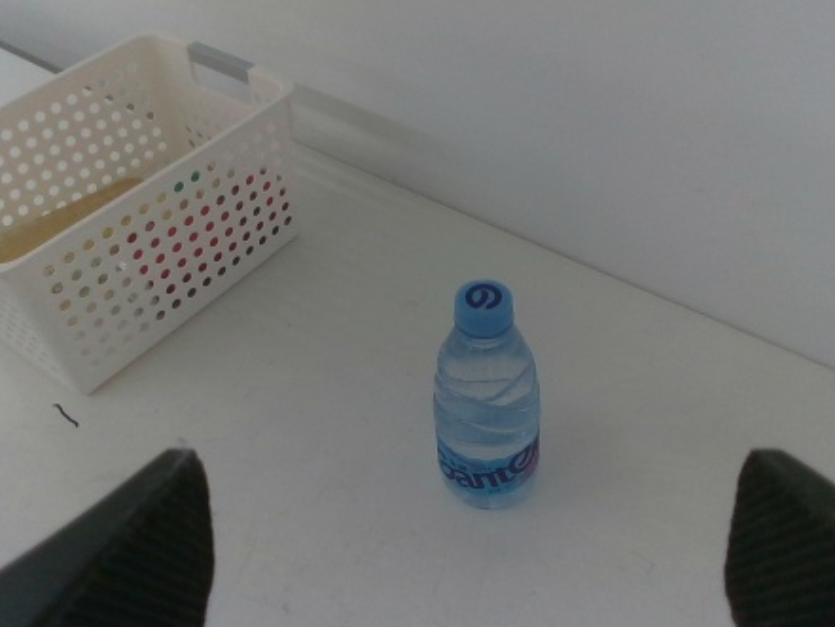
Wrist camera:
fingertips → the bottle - 351 millimetres
